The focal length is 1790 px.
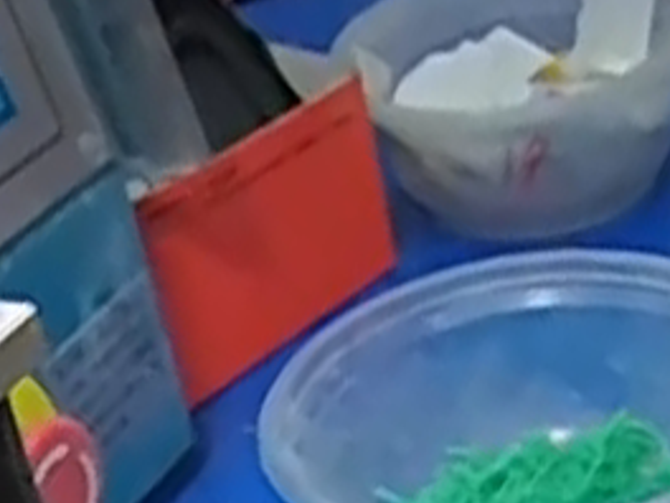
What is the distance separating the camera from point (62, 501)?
452 millimetres

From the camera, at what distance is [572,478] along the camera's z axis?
1.504ft

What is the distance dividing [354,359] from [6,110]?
115 mm

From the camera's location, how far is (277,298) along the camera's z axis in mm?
591

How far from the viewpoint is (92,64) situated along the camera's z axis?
0.510 m

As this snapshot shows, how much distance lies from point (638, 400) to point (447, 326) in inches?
2.40

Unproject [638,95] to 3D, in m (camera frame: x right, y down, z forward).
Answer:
(0.108, -0.055, 0.636)

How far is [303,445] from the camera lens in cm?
46.2

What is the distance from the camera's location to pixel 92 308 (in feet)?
1.631

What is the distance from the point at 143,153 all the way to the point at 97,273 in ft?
0.144

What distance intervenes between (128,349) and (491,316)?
103 mm

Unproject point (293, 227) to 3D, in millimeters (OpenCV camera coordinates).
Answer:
(-14, -8, 600)

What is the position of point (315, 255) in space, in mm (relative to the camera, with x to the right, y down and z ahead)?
(-6, 1, 609)

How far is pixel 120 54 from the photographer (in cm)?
50.7

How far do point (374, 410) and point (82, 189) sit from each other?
0.329 feet

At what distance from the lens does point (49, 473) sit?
445 millimetres

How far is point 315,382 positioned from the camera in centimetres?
48.2

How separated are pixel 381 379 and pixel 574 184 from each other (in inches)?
6.36
